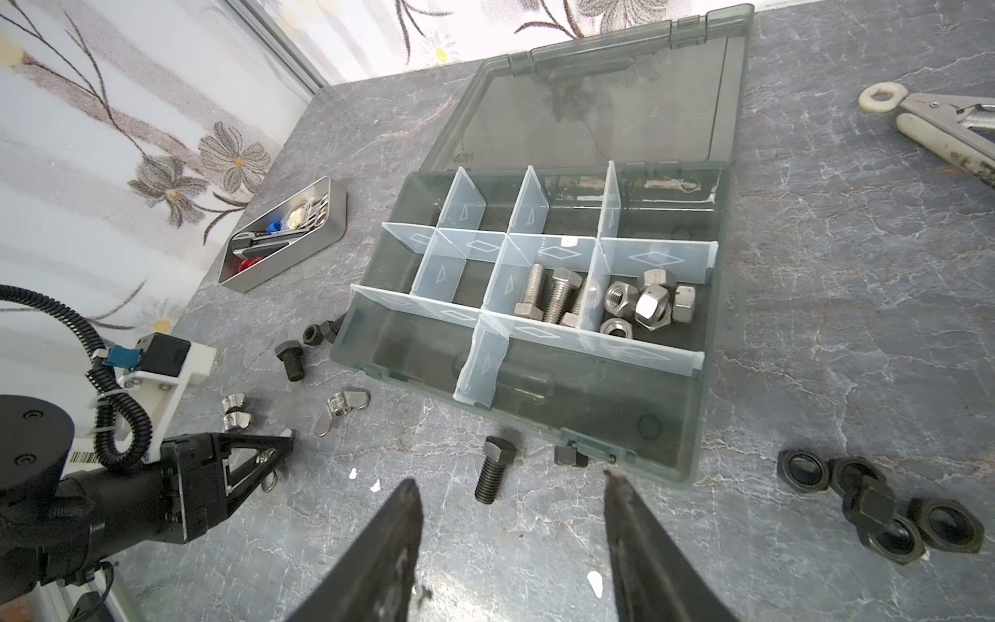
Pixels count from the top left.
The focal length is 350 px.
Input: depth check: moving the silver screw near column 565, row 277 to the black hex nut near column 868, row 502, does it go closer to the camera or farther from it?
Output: closer
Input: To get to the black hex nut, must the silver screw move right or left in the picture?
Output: right
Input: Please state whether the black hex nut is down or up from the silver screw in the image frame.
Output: down
